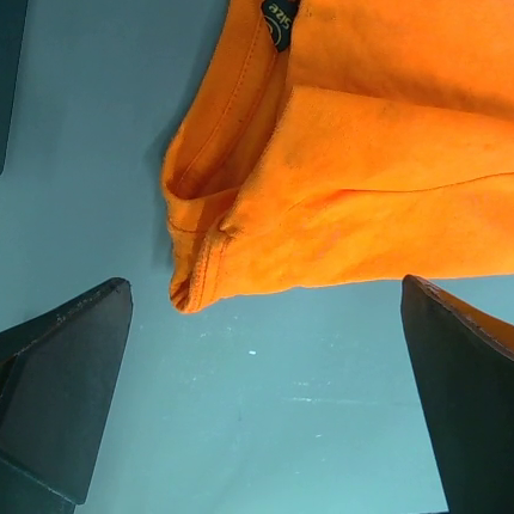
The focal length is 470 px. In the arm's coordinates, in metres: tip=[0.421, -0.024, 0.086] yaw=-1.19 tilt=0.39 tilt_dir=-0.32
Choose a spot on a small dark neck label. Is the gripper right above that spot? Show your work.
Small dark neck label: pixel (280, 11)
Spot straight below the gripper: (239, 227)
Error right in the picture ≈ 0.022 m
Error up in the picture ≈ 0.073 m
Picture right, in the arm's axes = (cos(yaw), sin(yaw)) = (cos(-1.19), sin(-1.19)) = (0.372, -0.928)
Picture up, in the arm's axes = (-sin(yaw), cos(yaw)) = (0.928, 0.372)
Move = error right * picture right + error up * picture up = 0.022 * (0.372, -0.928) + 0.073 * (0.928, 0.372) = (0.076, 0.007) m
Target = tip + move = (0.421, -0.024) + (0.076, 0.007) = (0.497, -0.017) m
Distance to move = sqrt(0.076^2 + 0.007^2) = 0.076 m
Lined up (within 0.02 m)? 0.076 >= 0.02, so no
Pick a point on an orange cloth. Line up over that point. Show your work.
Orange cloth: pixel (441, 126)
Spot straight below the gripper: (239, 227)
Error right in the picture ≈ 0.084 m
Error up in the picture ≈ 0.030 m
Picture right, in the arm's axes = (cos(yaw), sin(yaw)) = (cos(-1.19), sin(-1.19)) = (0.372, -0.928)
Picture up, in the arm's axes = (-sin(yaw), cos(yaw)) = (0.928, 0.372)
Move = error right * picture right + error up * picture up = 0.084 * (0.372, -0.928) + 0.030 * (0.928, 0.372) = (0.059, -0.067) m
Target = tip + move = (0.421, -0.024) + (0.059, -0.067) = (0.480, -0.091) m
Distance to move = sqrt(0.059^2 + (-0.067)^2) = 0.089 m
Lined up before the move (within 0.02 m)? 0.089 >= 0.02, so no
